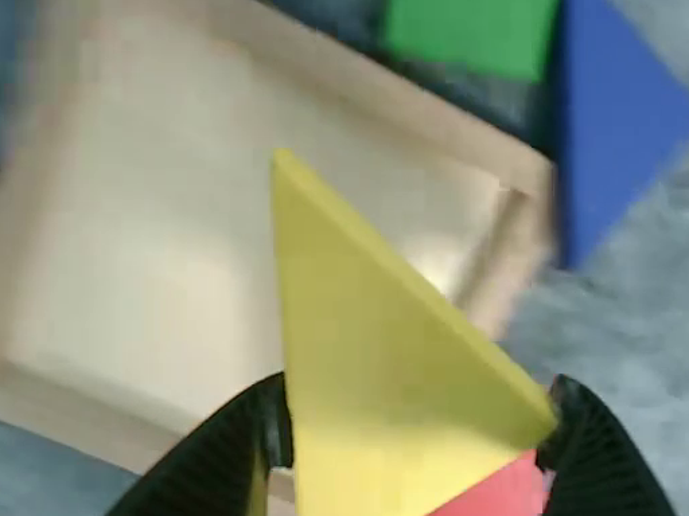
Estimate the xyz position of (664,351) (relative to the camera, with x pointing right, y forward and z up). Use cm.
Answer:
(8.2, 15.2, -2.4)

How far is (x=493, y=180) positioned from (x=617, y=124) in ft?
0.096

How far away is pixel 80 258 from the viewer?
153 millimetres

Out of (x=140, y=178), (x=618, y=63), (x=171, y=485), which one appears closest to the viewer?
(x=171, y=485)

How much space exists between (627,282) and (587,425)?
5.9cm

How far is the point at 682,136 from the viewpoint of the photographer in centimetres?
12.9

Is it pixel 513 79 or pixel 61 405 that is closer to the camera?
pixel 513 79

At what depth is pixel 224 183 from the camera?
5.75 inches

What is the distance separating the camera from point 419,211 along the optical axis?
0.146 m

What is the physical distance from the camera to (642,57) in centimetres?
12.6

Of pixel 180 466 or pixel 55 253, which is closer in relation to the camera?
pixel 180 466

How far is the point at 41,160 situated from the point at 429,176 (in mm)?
89

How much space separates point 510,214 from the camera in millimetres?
142

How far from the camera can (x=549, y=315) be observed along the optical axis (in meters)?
0.153

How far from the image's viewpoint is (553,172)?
0.136 m

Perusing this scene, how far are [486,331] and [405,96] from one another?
60mm

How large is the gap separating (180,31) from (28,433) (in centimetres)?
12.0

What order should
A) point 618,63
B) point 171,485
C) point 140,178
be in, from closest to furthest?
point 171,485, point 618,63, point 140,178

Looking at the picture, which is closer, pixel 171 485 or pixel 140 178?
pixel 171 485

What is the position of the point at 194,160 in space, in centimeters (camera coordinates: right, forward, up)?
(-3.5, 14.5, 2.3)

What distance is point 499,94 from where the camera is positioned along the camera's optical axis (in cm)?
14.0

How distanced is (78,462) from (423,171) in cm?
12.9

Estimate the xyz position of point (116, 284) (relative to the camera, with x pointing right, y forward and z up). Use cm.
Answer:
(-5.7, 15.6, -0.7)
